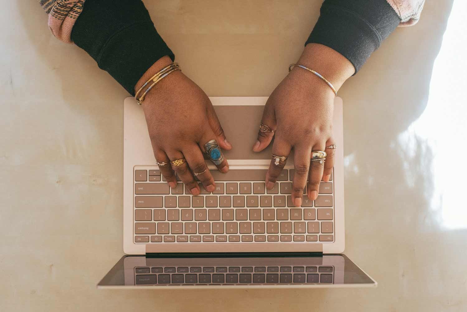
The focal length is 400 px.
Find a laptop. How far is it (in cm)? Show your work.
Position in the image: (230, 216)
Opposite edges: (124, 203), (344, 231)
Apparent size = √((344 - 124)² + (231 - 203)²) = 222 px
Actual size ≈ 30.0 cm
Distance = focal length · actual size / apparent size = 400 · 30.0 / 222 = 54.1 cm
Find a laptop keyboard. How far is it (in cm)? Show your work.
Position in the image: (230, 210)
Opposite edges: (135, 207), (332, 213)
Apparent size = √((332 - 135)² + (213 - 207)²) = 197 px
Actual size ≈ 26.8 cm
Distance = focal length · actual size / apparent size = 400 · 26.8 / 197 = 54.4 cm
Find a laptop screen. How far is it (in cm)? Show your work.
Position in the image: (236, 271)
Opposite edges: (99, 282), (365, 273)
Apparent size = √((365 - 99)² + (282 - 273)²) = 266 px
Actual size ≈ 32.4 cm
Distance = focal length · actual size / apparent size = 400 · 32.4 / 266 = 48.7 cm
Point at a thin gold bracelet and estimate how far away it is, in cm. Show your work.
Position in the image: (315, 73)
Opposite edges: (290, 64), (337, 91)
Apparent size = √((337 - 290)² + (91 - 64)²) = 54 px
Actual size ≈ 6.9 cm
Distance = focal length · actual size / apparent size = 400 · 6.9 / 54 = 51.1 cm
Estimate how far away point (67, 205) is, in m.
0.56
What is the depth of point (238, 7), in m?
0.56
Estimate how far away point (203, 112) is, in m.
0.52
